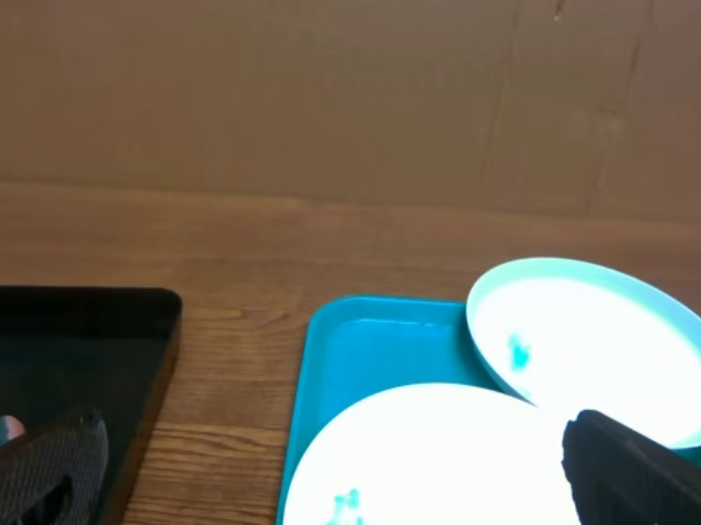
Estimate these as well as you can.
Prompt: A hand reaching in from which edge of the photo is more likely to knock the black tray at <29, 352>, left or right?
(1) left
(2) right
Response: (1)

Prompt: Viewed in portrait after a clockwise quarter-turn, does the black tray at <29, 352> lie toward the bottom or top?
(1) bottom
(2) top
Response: (2)

